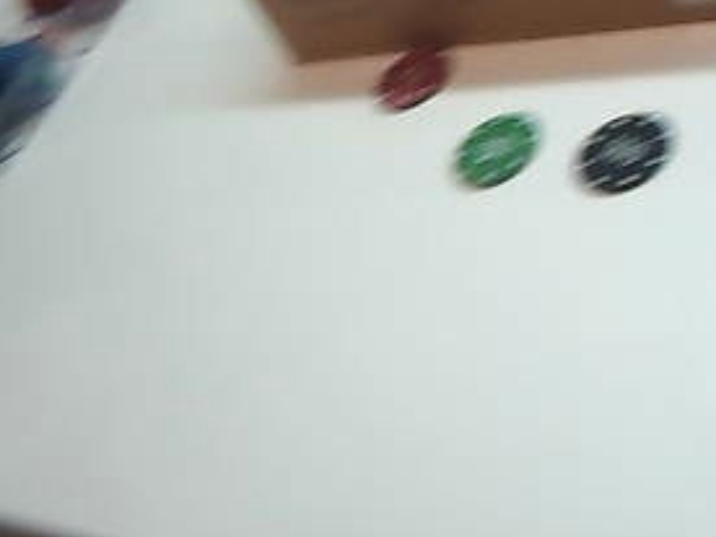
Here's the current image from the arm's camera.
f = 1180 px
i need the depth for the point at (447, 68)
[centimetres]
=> 52.9
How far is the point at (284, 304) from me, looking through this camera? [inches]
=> 19.2
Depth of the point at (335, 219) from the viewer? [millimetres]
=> 505
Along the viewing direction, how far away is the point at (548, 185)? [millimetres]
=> 449
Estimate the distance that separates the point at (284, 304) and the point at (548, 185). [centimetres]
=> 11.8
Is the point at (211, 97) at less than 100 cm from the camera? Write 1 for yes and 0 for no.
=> 1
